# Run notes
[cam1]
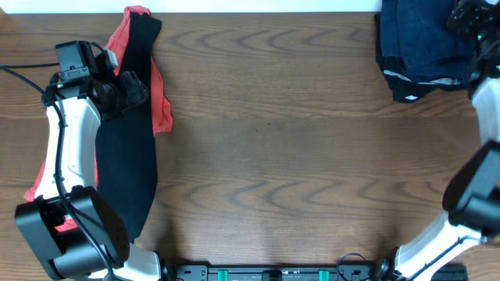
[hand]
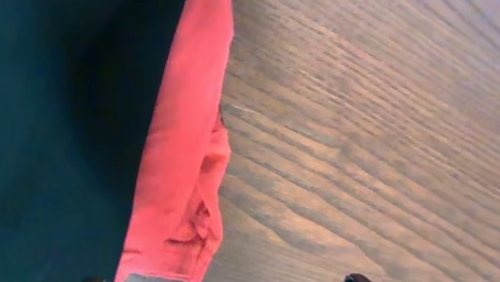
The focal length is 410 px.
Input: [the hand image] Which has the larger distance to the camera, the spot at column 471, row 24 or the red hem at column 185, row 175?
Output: spot at column 471, row 24
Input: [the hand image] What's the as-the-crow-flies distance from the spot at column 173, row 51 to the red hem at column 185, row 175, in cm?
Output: 6.6
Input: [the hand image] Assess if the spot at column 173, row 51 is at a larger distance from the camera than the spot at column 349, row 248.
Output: No
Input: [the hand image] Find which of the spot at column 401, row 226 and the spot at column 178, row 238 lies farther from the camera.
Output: spot at column 401, row 226
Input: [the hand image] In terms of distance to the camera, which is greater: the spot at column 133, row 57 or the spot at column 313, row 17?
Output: spot at column 313, row 17
